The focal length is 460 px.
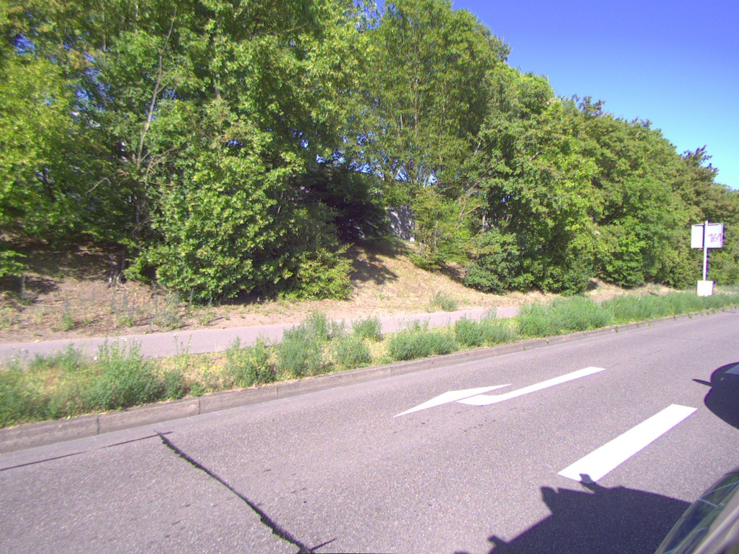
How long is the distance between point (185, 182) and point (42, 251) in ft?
11.7

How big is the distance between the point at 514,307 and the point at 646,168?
60.6ft

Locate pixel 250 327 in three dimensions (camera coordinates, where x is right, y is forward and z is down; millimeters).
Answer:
(-2476, 9419, 1015)

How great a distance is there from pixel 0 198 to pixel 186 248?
11.0 ft

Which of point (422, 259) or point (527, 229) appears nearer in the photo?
point (422, 259)

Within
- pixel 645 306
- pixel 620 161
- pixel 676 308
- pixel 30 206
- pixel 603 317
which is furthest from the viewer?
pixel 620 161

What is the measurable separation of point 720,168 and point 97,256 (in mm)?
46630

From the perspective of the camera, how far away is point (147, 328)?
848 cm

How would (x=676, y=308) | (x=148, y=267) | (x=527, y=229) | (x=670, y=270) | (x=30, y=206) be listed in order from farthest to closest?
1. (x=670, y=270)
2. (x=527, y=229)
3. (x=676, y=308)
4. (x=148, y=267)
5. (x=30, y=206)

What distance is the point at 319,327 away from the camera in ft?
26.4

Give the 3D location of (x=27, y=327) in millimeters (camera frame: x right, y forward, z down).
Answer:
(-5826, 7513, 832)

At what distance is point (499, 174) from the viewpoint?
17.7 meters

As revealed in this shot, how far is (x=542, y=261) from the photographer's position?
20.7 meters

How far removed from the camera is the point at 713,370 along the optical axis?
7761mm

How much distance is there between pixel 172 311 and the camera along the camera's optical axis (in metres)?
9.53

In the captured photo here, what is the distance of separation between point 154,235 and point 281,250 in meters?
3.36

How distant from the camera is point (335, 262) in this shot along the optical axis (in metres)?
13.4

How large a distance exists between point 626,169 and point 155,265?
27.7 m

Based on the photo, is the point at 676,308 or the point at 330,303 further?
the point at 676,308

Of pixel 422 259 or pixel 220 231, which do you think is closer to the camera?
pixel 220 231

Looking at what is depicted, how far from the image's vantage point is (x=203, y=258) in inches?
390

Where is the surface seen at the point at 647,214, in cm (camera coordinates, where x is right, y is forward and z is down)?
(1615, 2763, -349)

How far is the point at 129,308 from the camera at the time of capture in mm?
8531
